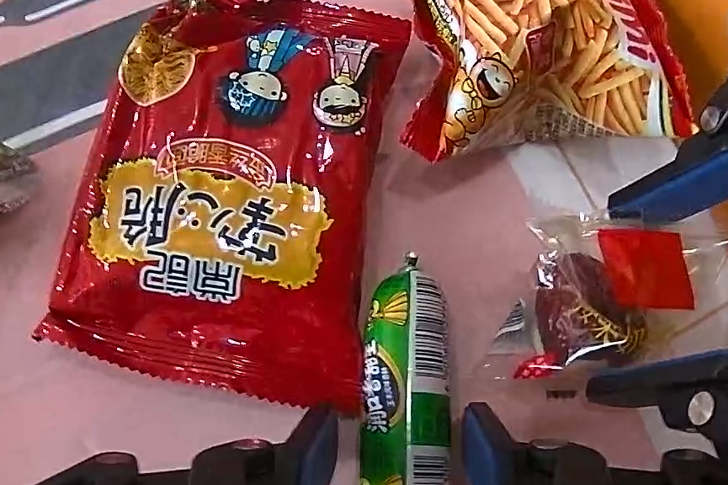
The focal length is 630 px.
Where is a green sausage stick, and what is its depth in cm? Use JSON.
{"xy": [404, 430], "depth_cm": 14.9}
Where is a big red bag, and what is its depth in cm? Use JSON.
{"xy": [212, 256], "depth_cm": 15.6}
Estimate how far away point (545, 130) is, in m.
0.199
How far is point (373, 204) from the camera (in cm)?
18.7
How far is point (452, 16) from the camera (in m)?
0.177
